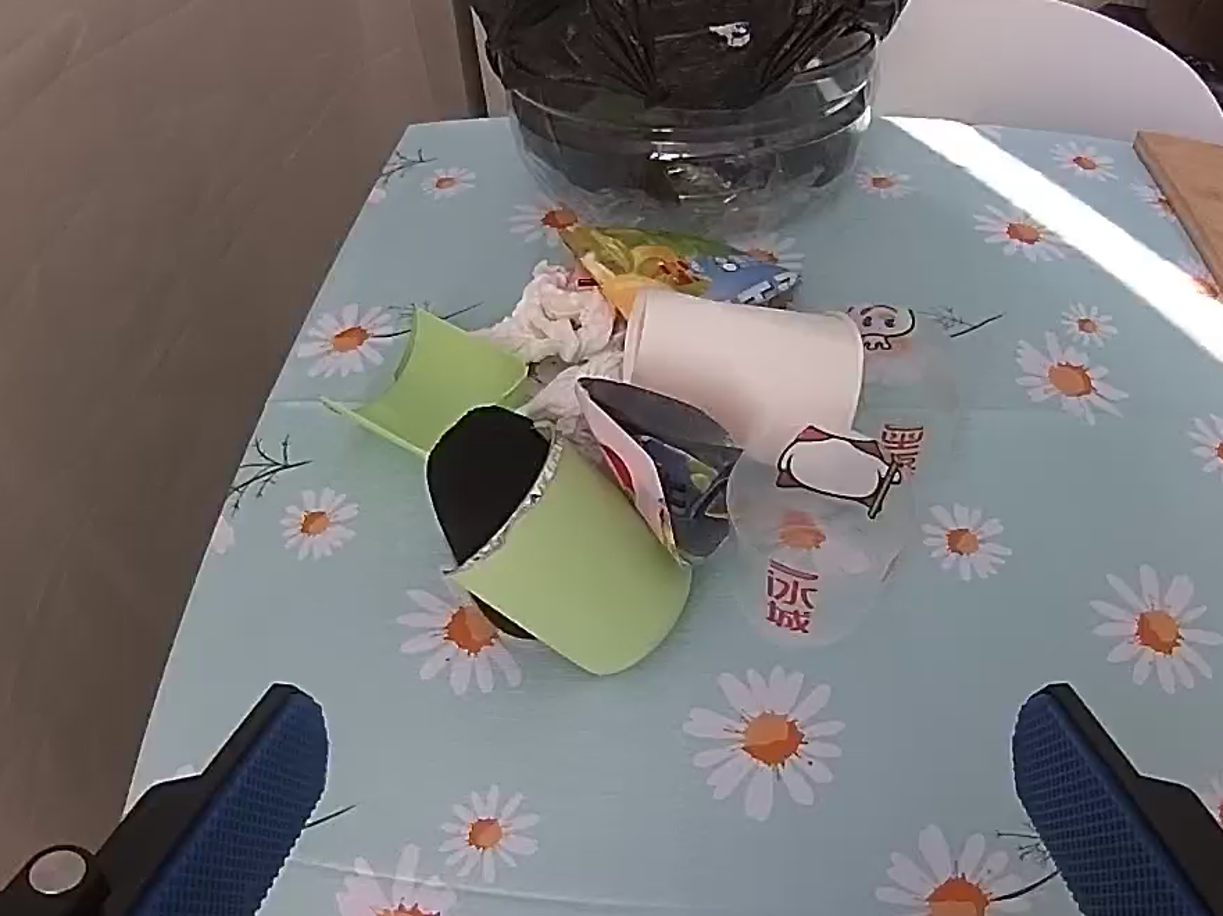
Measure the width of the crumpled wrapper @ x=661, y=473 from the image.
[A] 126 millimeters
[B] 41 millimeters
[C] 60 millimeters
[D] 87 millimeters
B
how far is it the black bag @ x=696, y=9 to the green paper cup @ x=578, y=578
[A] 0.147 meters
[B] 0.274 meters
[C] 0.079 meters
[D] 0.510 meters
B
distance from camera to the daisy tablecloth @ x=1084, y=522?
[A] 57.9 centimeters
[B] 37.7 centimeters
B
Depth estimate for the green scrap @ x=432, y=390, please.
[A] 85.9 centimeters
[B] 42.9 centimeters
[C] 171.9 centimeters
B
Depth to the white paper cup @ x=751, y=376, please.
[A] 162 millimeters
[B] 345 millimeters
B
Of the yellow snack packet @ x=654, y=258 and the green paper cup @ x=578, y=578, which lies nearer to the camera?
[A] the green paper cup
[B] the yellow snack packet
A
